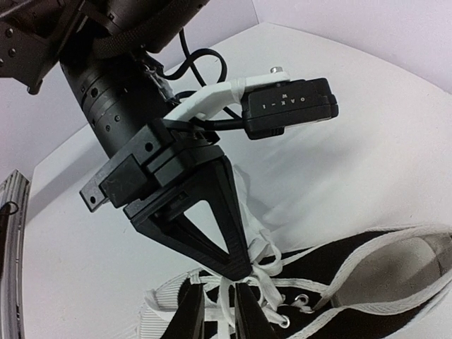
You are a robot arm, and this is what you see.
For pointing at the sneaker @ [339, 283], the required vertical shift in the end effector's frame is down.
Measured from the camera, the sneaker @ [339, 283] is 4.6 in away.
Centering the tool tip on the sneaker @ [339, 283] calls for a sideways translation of 2.7 in to the right.
